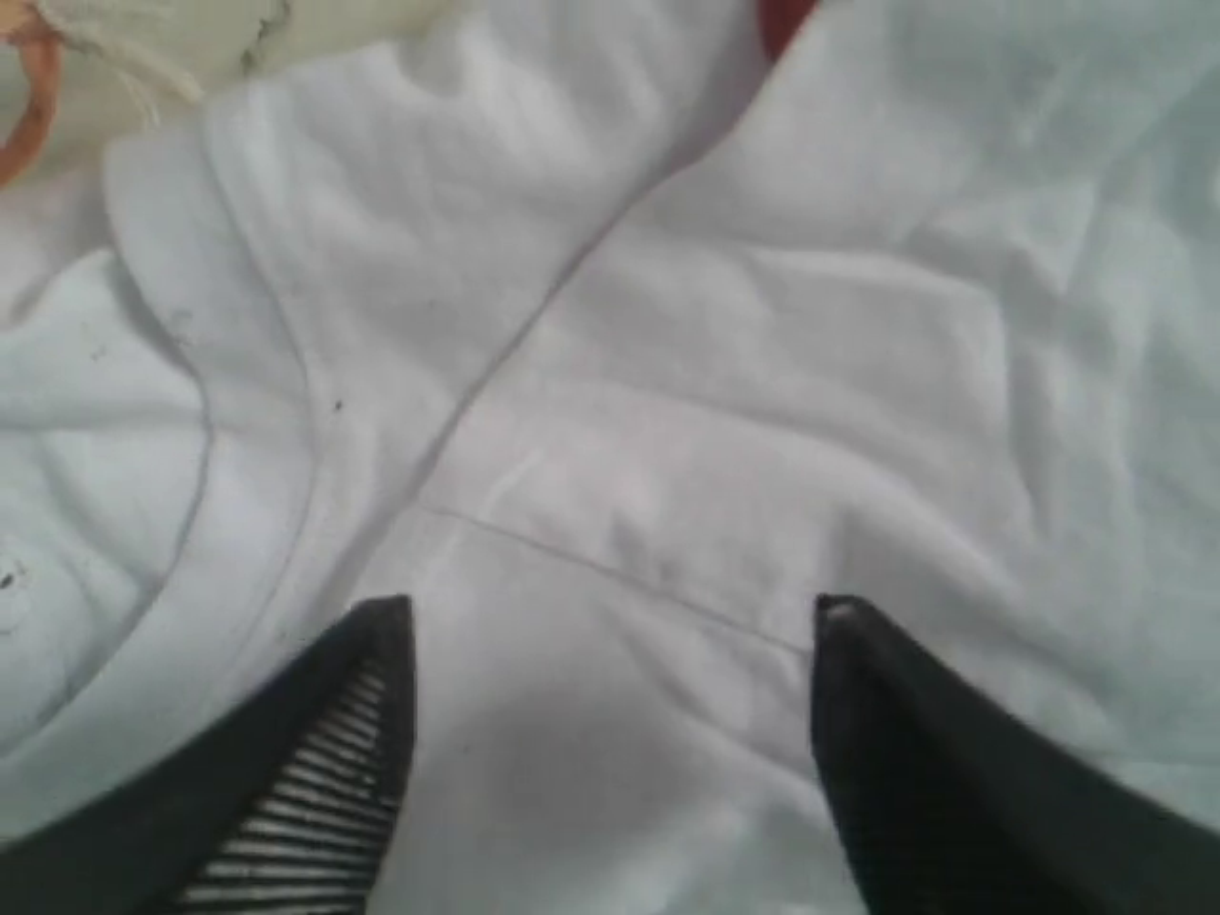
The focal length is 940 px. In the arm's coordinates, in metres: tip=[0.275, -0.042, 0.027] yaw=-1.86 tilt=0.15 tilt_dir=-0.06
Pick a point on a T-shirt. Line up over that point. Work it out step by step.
T-shirt: at (569, 325)
Spot straight below the gripper: (623, 569)
Offset right in the picture ≈ -0.009 m
Offset up in the picture ≈ 0.038 m
Picture right, in the arm's axes = (cos(yaw), sin(yaw)) = (cos(-1.86), sin(-1.86)) = (-0.285, -0.958)
Picture up, in the arm's axes = (-sin(yaw), cos(yaw)) = (0.958, -0.285)
Move = offset right × picture right + offset up × picture up = -0.009 × (-0.285, -0.958) + 0.038 × (0.958, -0.285) = (0.039, -0.002) m
Goal = tip + move = (0.275, -0.042) + (0.039, -0.002) = (0.314, -0.044) m
Distance to move = √(0.039² + (-0.002)²) = 0.039 m
Already lined up (within 0.02 m)? 0.039 ≥ 0.02, so no
